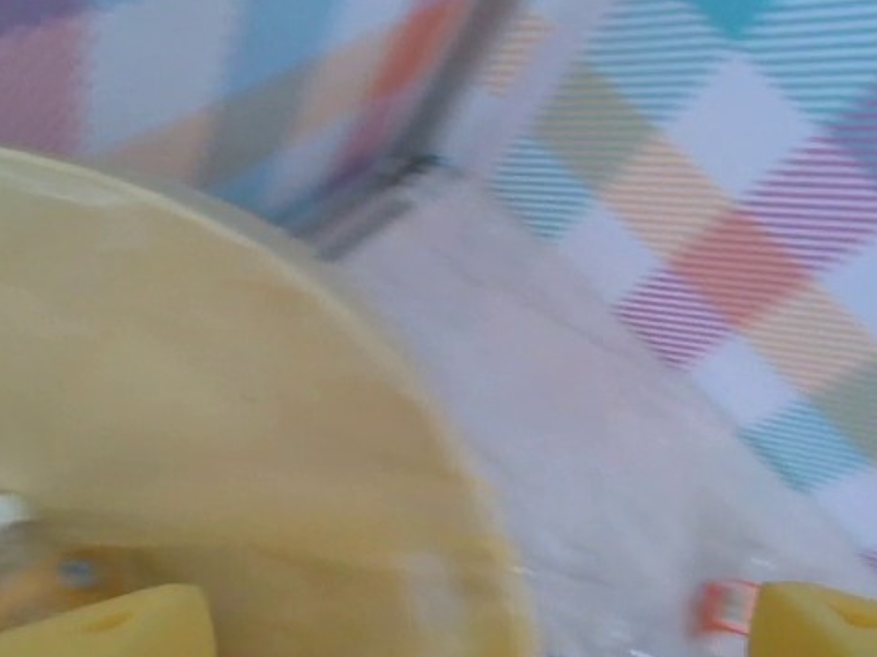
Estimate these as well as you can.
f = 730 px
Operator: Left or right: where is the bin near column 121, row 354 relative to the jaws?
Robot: left
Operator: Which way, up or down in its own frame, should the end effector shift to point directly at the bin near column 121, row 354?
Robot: down
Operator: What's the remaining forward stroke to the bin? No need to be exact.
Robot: 15 cm
